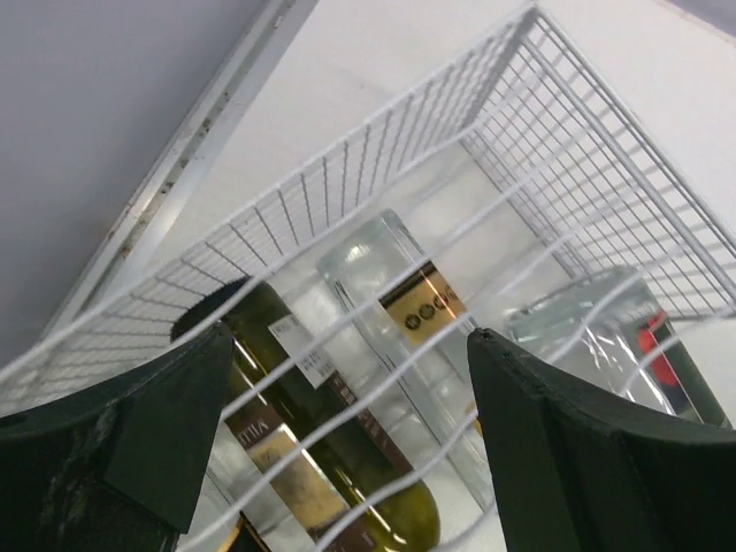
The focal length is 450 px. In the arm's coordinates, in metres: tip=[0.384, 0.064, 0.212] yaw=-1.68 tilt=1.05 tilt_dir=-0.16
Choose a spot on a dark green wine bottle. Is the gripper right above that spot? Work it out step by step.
Dark green wine bottle: pixel (357, 460)
Where the gripper would land: (337, 351)
Error right in the picture ~ 0.010 m
Error up in the picture ~ -0.064 m
Picture right, in the arm's axes = (cos(yaw), sin(yaw)) = (cos(-1.68), sin(-1.68)) = (-0.109, -0.994)
Picture up, in the arm's axes = (-sin(yaw), cos(yaw)) = (0.994, -0.109)
Move = error right * picture right + error up * picture up = 0.010 * (-0.109, -0.994) + (-0.064) * (0.994, -0.109) = (-0.065, -0.003) m
Target = tip + move = (0.384, 0.064) + (-0.065, -0.003) = (0.319, 0.061) m
Distance to move = sqrt((-0.065)**2 + (-0.003)**2) = 0.065 m
Lined up (within 0.02 m)? 0.065 >= 0.02, so no
